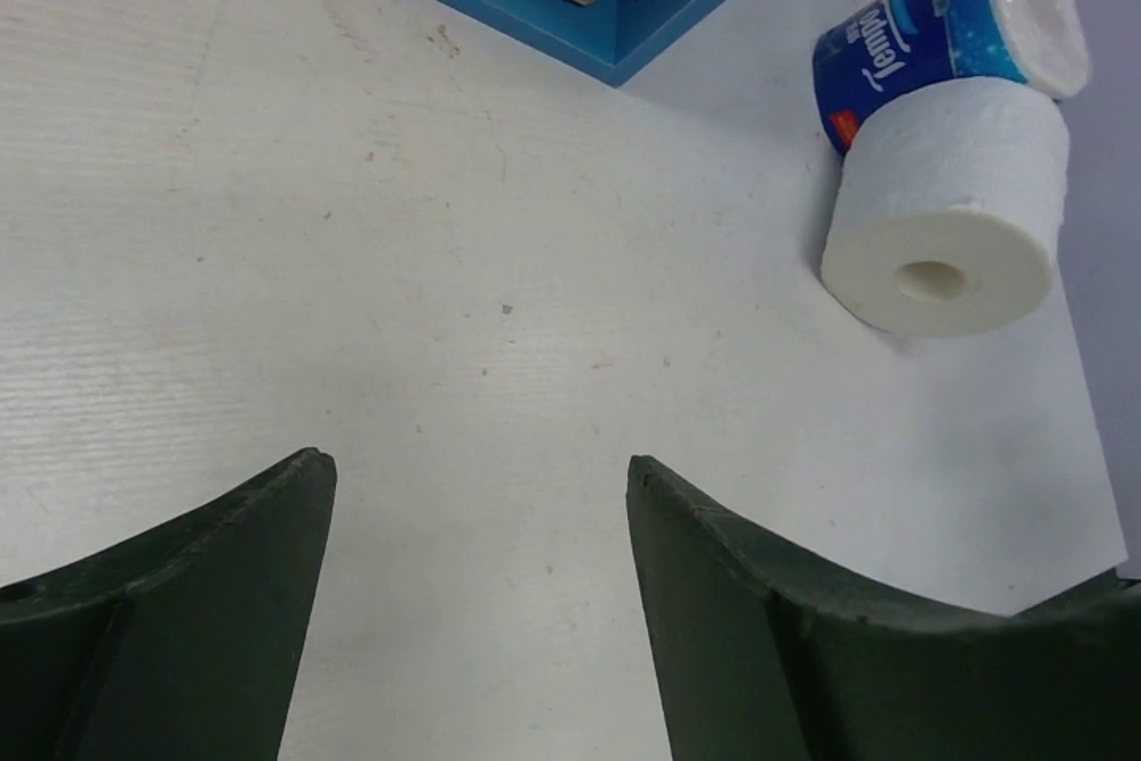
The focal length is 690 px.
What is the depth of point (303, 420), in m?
0.254
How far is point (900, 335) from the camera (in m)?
0.430
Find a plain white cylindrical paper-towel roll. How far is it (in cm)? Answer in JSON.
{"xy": [950, 205], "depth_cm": 33.7}
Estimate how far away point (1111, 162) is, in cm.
58.1
